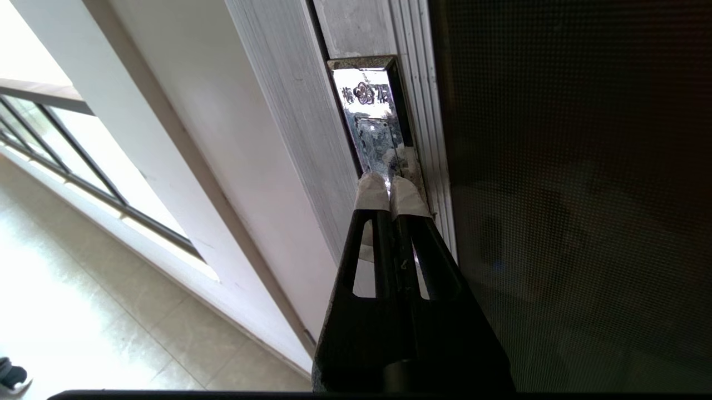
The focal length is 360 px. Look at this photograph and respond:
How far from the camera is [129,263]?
100.40 inches

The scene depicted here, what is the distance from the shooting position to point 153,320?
81.69 inches

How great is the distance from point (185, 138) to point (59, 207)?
371.0 centimetres

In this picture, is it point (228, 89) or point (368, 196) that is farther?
point (228, 89)

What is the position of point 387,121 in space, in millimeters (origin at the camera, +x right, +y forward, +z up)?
(11, 127, 28)

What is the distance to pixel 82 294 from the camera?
242.7cm

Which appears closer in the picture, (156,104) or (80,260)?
(156,104)

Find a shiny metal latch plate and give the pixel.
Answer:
(371, 119)

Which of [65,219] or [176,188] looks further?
[65,219]

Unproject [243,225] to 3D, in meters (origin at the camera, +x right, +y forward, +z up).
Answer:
(-0.286, 0.909, -0.063)

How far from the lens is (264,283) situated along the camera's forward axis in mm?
1023

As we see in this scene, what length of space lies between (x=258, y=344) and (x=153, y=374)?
0.571 m

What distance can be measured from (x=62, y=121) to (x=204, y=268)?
3.256 ft

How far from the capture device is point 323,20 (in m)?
0.113

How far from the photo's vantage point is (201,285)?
1768mm

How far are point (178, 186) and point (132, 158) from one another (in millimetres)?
232

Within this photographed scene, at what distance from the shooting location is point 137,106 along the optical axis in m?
0.755

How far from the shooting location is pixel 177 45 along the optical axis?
0.556 meters
